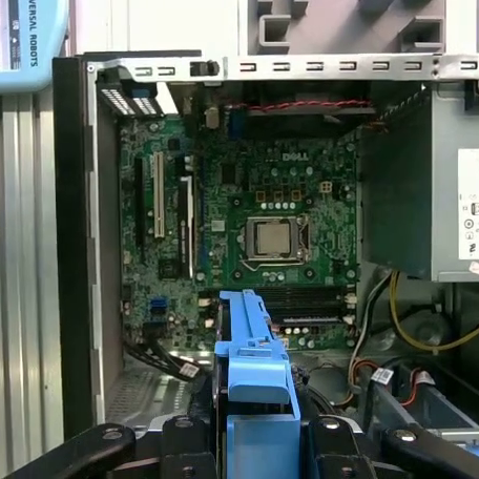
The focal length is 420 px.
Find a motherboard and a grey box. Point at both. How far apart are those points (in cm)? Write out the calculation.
Motherboard: pixel (222, 211), depth ≈ 43.1 cm
Grey box: pixel (409, 161), depth ≈ 32.7 cm
Difference in the image plane ≈ 15.2 cm
Depth difference = 43.1 - 32.7 = 10.4 cm
Straight-line distance = sqrt(difference in the image plane^2 + depth difference^2) = sqrt(15.2^2 + 10.4^2) = 18.4 cm
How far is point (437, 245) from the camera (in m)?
0.29
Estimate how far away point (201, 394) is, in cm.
13.8
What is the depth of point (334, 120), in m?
0.33
